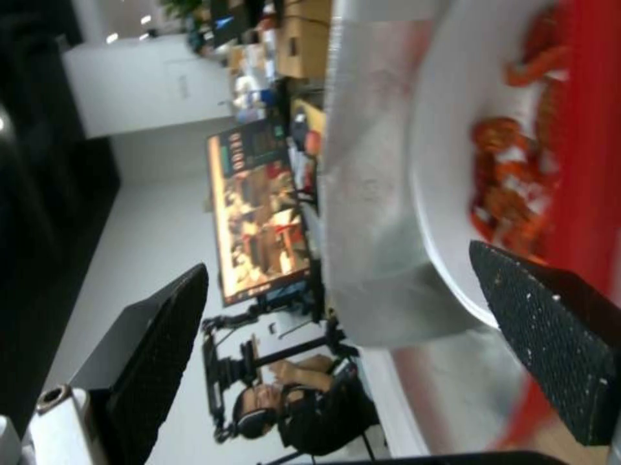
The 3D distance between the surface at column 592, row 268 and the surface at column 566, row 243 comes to 0.6 inches.
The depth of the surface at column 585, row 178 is 5.0 inches.
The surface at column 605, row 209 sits 5.0 inches from the camera.
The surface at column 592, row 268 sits 5.3 inches from the camera.
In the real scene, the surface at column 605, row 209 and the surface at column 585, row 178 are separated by 0.5 inches, point to point.
